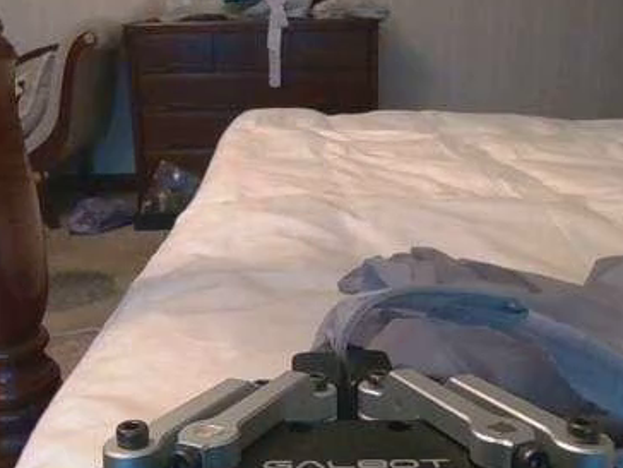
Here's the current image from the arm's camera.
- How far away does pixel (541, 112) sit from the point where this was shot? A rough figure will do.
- Around 145in.
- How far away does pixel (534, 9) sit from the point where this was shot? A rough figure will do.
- Around 139in.
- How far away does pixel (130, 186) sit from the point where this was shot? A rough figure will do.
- Around 143in.
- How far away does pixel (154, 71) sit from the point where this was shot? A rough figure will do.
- Around 121in.
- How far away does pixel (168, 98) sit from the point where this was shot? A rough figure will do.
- Around 122in.
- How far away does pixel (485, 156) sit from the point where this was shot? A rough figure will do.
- Around 46in.
